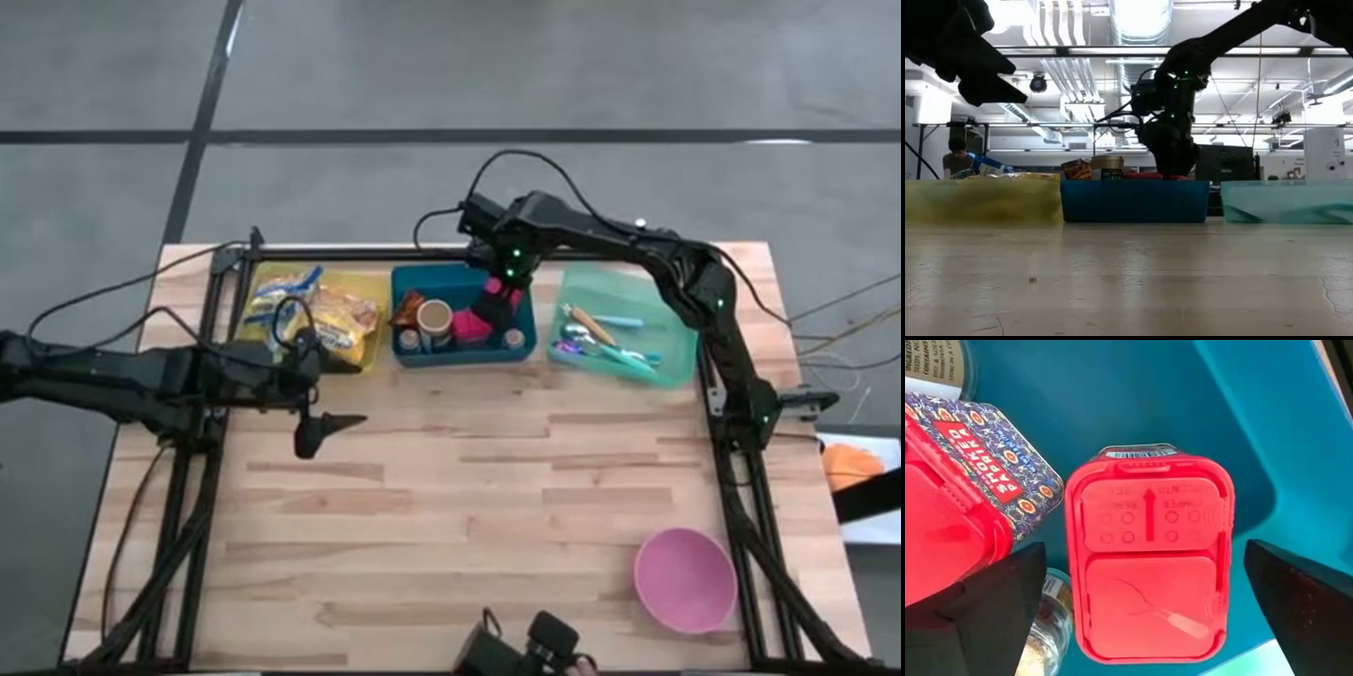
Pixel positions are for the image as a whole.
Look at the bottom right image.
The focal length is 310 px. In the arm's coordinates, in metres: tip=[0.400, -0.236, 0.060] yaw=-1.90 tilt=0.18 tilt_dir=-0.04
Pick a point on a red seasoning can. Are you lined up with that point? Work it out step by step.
Red seasoning can: at (1149, 574)
Where the gripper would land: (1153, 558)
Offset right in the image: about -0.002 m
Offset up in the image: about 0.003 m
Image right, in the arm's axes = (cos(yaw), sin(yaw)) = (cos(-1.90), sin(-1.90)) = (-0.323, -0.946)
Image up, in the arm's axes = (-sin(yaw), cos(yaw)) = (0.946, -0.323)
Move = offset right * image right + offset up * image up = -0.002 * (-0.323, -0.946) + 0.003 * (0.946, -0.323) = (0.003, 0.001) m
New position = tip + move = (0.400, -0.236) + (0.003, 0.001) = (0.403, -0.235) m
Distance to move = sqrt(0.003^2 + 0.001^2) = 0.003 m
Lined up (within 0.02 m)? 0.003 < 0.02, so yes
